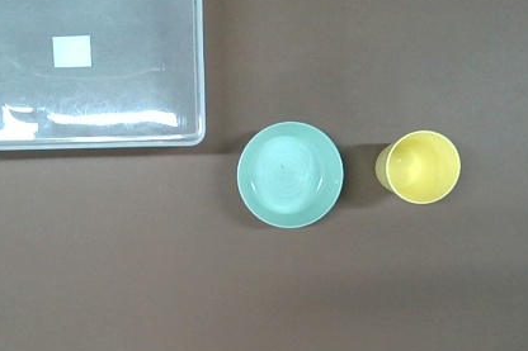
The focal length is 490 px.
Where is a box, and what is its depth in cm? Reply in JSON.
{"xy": [36, 41], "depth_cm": 58.6}
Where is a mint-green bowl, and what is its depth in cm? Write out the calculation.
Location: (290, 165)
Endpoints: (237, 174), (343, 174)
Apparent size = 343 - 237 = 106 px
Real size ≈ 12.2 cm
Depth = focal length * real size / apparent size = 490 * 12.2 / 106 = 56.4 cm
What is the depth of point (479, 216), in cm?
60.0
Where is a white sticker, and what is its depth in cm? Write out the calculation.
Location: (72, 50)
Endpoints: (53, 53), (90, 51)
Apparent size = sqrt((90 - 53)^2 + (53 - 51)^2) = 37 px
Real size ≈ 4.5 cm
Depth = focal length * real size / apparent size = 490 * 4.5 / 37 = 59.6 cm
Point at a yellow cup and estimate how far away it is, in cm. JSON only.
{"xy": [416, 167], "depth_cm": 57.1}
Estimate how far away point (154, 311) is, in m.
0.633
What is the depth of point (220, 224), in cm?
61.3
